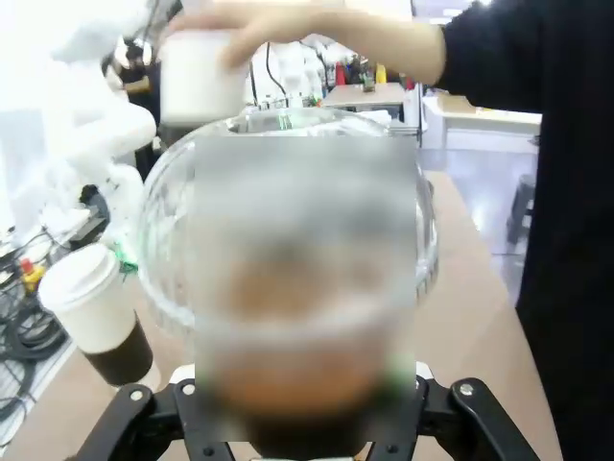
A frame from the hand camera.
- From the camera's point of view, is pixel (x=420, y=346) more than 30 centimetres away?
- yes
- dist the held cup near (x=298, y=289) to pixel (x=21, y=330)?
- 90.6 centimetres
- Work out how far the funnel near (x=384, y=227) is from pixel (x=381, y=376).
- not found
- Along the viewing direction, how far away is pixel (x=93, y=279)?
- 26.0 centimetres
